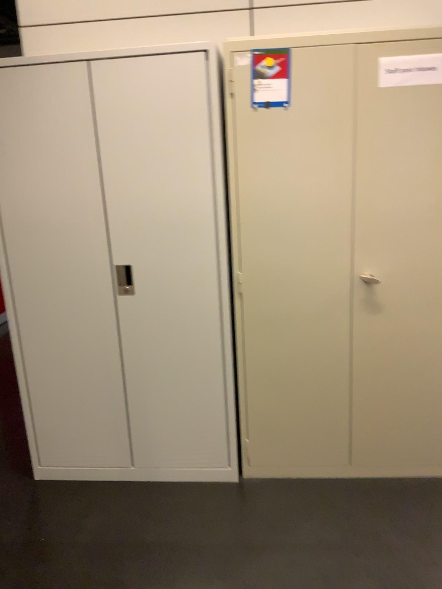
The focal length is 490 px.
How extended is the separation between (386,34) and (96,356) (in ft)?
5.79

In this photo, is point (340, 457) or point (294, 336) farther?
point (340, 457)

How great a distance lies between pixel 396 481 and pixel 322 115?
1639 millimetres

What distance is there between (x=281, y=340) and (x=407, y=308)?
55 centimetres

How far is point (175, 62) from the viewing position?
1.88 m

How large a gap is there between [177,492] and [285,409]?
0.62 meters

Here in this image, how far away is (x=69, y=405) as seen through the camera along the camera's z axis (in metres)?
2.29

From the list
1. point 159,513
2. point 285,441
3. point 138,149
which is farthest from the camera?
point 285,441

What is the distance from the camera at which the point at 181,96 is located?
1905mm

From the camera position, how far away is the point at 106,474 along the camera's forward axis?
2338 millimetres

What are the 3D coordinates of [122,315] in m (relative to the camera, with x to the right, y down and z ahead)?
(-0.43, 0.12, 2.15)

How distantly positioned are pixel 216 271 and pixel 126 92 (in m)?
0.79

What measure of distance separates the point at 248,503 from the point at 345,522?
0.41 metres

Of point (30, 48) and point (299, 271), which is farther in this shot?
point (30, 48)

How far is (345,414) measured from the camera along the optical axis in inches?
87.4

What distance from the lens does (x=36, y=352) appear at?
224 cm

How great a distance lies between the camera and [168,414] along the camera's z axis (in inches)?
88.7

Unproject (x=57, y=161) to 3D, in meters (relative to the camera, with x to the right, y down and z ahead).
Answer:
(-0.66, -0.52, 2.01)

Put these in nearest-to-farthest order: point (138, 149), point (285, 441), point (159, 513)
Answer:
point (138, 149) < point (159, 513) < point (285, 441)

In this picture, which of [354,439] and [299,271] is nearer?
[299,271]

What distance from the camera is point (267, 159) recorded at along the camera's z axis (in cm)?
196

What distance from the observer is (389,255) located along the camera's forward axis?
2.04 metres

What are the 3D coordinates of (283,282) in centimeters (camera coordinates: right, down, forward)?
(27, -2, 207)
